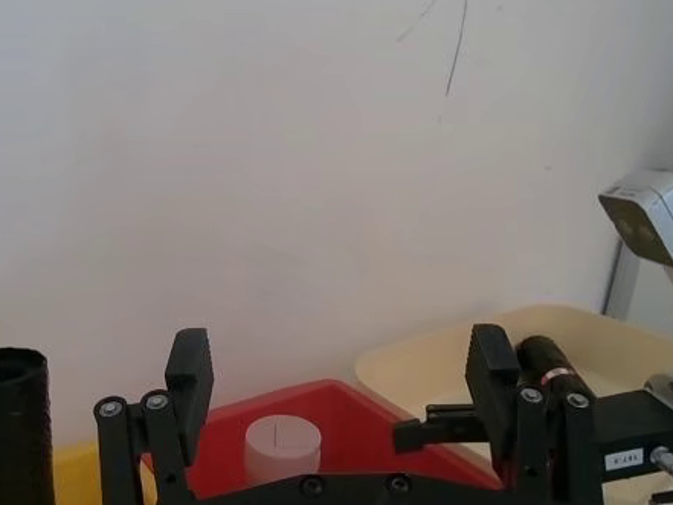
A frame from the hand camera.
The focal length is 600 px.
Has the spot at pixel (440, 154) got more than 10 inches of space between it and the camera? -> Yep
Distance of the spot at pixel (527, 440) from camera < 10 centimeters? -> Nope
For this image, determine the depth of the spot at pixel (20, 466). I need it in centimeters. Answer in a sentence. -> From the viewpoint of this photo, the spot at pixel (20, 466) is 27.5 centimeters away.
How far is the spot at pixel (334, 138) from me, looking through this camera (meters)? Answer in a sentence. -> Relative to the camera, the spot at pixel (334, 138) sits at a depth of 0.525 meters.
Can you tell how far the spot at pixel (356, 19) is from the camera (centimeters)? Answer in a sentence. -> Relative to the camera, the spot at pixel (356, 19) sits at a depth of 49.8 centimeters.
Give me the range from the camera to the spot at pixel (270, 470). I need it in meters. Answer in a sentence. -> The z-distance from the camera to the spot at pixel (270, 470) is 0.386 meters.
